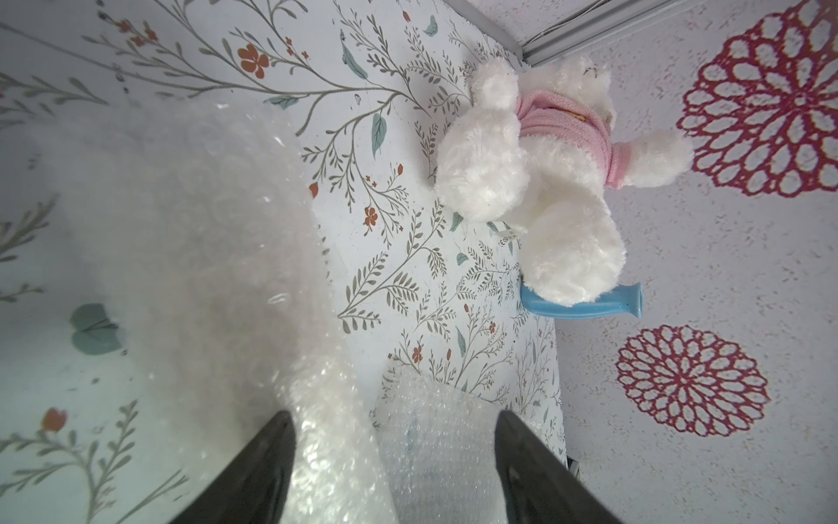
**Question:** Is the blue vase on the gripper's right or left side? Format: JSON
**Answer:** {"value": "right"}

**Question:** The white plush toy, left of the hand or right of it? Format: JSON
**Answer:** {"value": "right"}

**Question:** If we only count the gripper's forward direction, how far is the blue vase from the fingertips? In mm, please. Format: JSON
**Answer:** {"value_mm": 224}

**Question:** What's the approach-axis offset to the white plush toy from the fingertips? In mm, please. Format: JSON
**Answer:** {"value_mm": 267}

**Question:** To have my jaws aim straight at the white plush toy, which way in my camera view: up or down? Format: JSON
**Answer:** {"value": "up"}

